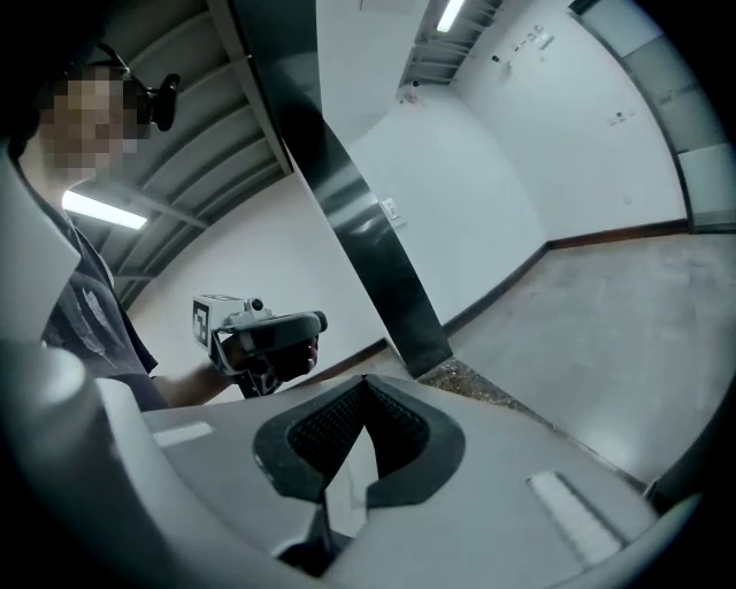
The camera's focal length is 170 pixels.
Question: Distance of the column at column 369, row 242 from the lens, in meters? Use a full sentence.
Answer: Looking through the camera, the column at column 369, row 242 is about 1.362 m away.

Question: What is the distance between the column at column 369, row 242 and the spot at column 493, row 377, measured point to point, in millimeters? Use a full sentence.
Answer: Measured point to point, the column at column 369, row 242 and the spot at column 493, row 377 are 1374 mm apart.

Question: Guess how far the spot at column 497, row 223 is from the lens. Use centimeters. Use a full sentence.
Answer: The z-distance from the camera to the spot at column 497, row 223 is 187.7 cm.

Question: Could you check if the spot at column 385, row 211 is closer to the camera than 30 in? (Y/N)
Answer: N

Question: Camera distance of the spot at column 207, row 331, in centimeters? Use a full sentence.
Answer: The camera sees the spot at column 207, row 331 at a depth of 15.9 cm.

